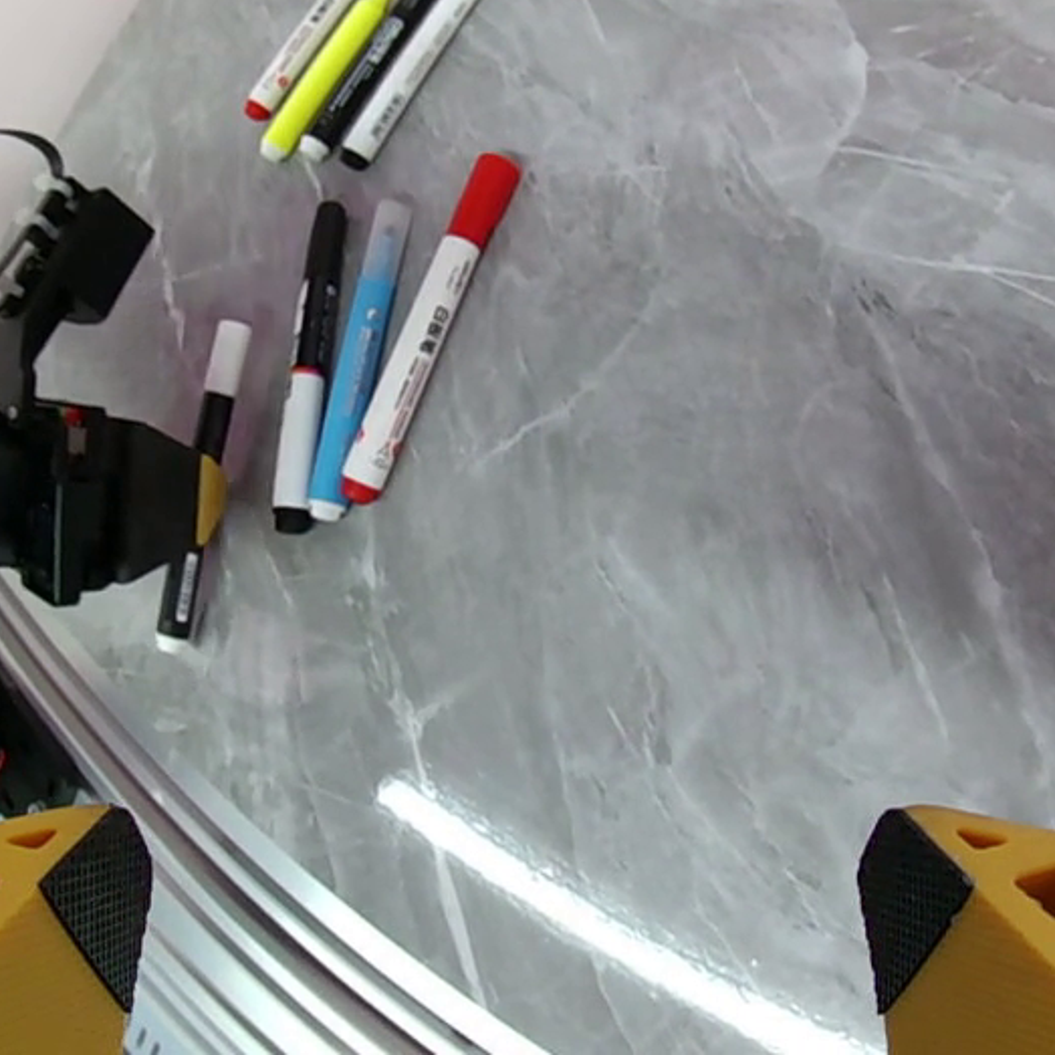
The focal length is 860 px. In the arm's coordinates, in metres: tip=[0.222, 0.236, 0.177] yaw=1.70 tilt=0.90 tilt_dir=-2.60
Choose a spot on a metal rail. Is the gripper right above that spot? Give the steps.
Metal rail: pixel (257, 878)
Going straight down, the gripper lands at: (765, 768)
Gap right in the image ≈ -0.204 m
Gap up in the image ≈ -0.053 m
Image right, in the arm's axes = (cos(yaw), sin(yaw)) = (cos(1.70), sin(1.70)) = (-0.129, 0.992)
Image up, in the arm's axes = (-sin(yaw), cos(yaw)) = (-0.992, -0.129)
Move = gap right × image right + gap up × image up = -0.204 × (-0.129, 0.992) + (-0.053) × (-0.992, -0.129) = (0.079, -0.196) m
New position = tip + move = (0.222, 0.236) + (0.079, -0.196) = (0.301, 0.040) m
Distance to move = √(0.079² + (-0.196)²) = 0.211 m
Lined up (within 0.02 m)? 0.211 ≥ 0.02, so no
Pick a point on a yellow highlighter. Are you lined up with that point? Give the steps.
Yellow highlighter: pixel (331, 67)
Going straight down, the gripper lands at: (765, 768)
Gap right in the image ≈ -0.172 m
Gap up in the image ≈ 0.323 m
Image right, in the arm's axes = (cos(yaw), sin(yaw)) = (cos(1.70), sin(1.70)) = (-0.129, 0.992)
Image up, in the arm's axes = (-sin(yaw), cos(yaw)) = (-0.992, -0.129)
Move = gap right × image right + gap up × image up = -0.172 × (-0.129, 0.992) + 0.323 × (-0.992, -0.129) = (-0.298, -0.212) m
New position = tip + move = (0.222, 0.236) + (-0.298, -0.212) = (-0.076, 0.024) m
Distance to move = √((-0.298)² + (-0.212)²) = 0.366 m
Lined up (within 0.02 m)? 0.366 ≥ 0.02, so no
